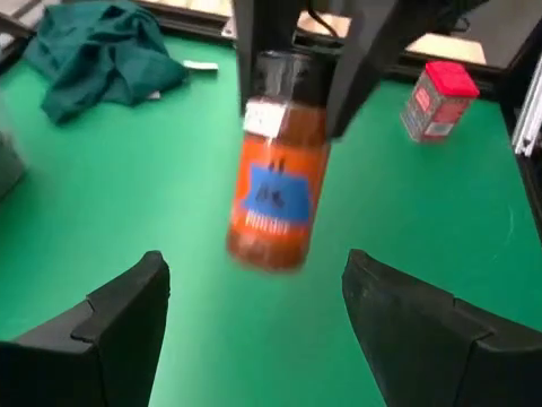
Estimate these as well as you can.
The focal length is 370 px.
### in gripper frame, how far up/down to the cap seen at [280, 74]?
It's 0.056 m up.

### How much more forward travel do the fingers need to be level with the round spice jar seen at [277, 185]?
0.072 m from the fingertips.

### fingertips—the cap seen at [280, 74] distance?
That's about 0.097 m.

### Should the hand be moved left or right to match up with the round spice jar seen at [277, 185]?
My answer: right.

